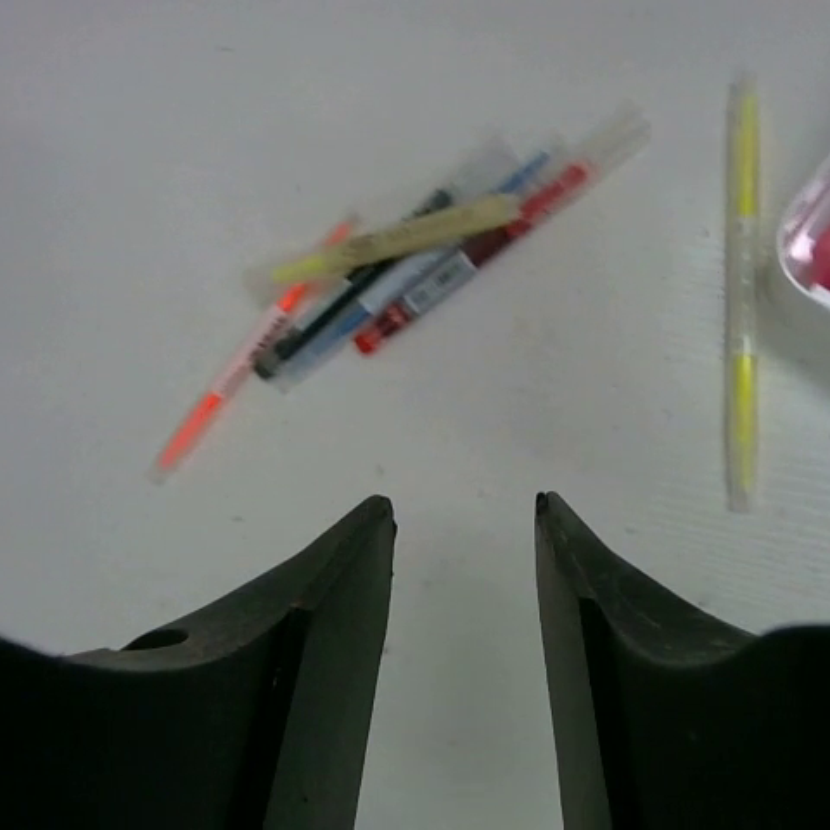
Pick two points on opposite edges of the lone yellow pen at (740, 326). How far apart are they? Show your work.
Real size ≈ 15.4 cm
Edges: (739, 511), (743, 78)
Size in the image = √((743 − 739)² + (511 − 78)²) = 433 px
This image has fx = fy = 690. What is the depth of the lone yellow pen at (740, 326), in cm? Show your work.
Depth = focal length × real size / size in the image = 690 × 15.4 / 433 = 24.5 cm
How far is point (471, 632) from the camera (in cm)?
26.4
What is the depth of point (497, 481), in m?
0.264
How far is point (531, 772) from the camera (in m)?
0.254
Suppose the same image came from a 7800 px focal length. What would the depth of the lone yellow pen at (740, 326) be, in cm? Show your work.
Depth = focal length × real size / size in the image = 7800 × 15.4 / 433 = 277.4 cm
